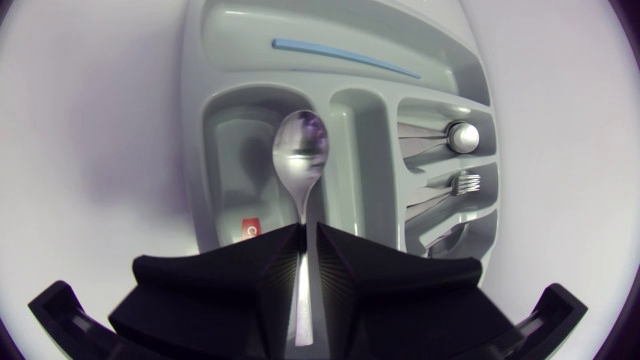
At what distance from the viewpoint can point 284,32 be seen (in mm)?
152

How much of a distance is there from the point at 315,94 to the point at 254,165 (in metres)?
0.056

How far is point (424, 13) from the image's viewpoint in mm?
267

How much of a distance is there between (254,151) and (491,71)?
59.5cm

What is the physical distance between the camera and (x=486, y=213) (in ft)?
0.743

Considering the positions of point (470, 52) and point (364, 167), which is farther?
point (470, 52)

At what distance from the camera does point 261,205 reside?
0.140 meters

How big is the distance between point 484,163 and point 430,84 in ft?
0.399

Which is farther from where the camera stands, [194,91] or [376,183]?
[376,183]

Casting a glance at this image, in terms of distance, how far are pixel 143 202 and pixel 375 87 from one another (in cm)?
16.1

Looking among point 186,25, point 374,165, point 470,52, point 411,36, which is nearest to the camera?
point 186,25

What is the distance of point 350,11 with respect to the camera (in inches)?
5.95

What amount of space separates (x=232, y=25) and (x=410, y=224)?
0.769 feet

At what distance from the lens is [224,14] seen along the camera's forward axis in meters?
0.126

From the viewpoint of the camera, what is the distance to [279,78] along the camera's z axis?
0.111m

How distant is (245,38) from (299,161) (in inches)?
3.96

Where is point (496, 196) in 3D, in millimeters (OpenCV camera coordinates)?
(258, 39, 237)

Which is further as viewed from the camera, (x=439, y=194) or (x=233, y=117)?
(x=439, y=194)

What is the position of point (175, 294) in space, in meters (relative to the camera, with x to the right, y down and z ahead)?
(-0.031, 0.029, 0.040)

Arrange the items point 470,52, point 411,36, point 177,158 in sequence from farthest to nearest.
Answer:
point 470,52
point 411,36
point 177,158

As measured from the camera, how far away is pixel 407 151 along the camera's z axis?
0.210 m

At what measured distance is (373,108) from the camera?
14.0 cm

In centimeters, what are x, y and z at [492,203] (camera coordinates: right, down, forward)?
(24.5, 4.7, 23.3)
